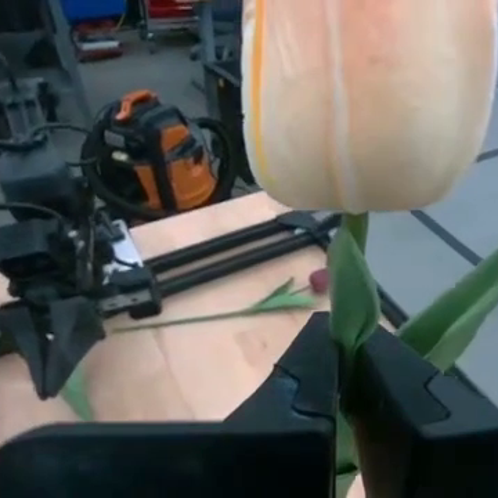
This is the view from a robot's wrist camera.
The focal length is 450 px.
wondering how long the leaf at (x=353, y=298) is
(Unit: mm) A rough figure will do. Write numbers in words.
twenty-four millimetres
